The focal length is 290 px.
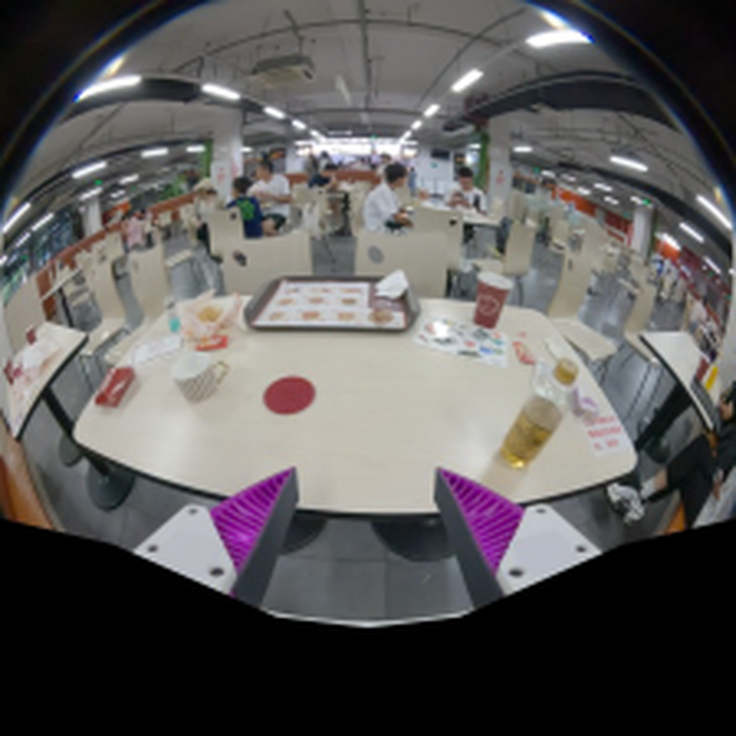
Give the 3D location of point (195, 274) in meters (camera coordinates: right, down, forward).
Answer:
(-2.439, -1.288, 3.326)

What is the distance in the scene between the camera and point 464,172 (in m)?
2.45

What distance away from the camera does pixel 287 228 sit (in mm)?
3183

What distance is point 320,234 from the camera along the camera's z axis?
2.72 metres

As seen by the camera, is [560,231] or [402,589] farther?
[560,231]

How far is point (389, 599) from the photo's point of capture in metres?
0.73

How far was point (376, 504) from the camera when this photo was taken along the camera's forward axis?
0.33 metres

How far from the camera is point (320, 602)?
0.71 m

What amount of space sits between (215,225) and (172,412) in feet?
7.22

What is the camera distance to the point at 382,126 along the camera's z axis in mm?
5374

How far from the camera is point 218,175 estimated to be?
4891 millimetres

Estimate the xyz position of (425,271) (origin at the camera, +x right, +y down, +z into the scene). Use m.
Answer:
(0.204, -0.350, 1.002)

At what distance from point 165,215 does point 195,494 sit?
738.3 centimetres

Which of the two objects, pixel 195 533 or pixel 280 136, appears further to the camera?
pixel 280 136

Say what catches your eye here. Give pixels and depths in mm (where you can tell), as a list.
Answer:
- grey tray [330,307]: 706 mm
- red packet [116,389]
- white cup [198,376]: 415 mm
- round white table [363,412]: 451 mm
- small red coaster-like disc [290,395]: 471 mm

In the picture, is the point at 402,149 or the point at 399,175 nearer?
the point at 399,175

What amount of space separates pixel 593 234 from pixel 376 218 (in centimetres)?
298.1

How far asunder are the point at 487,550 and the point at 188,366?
1.778 ft
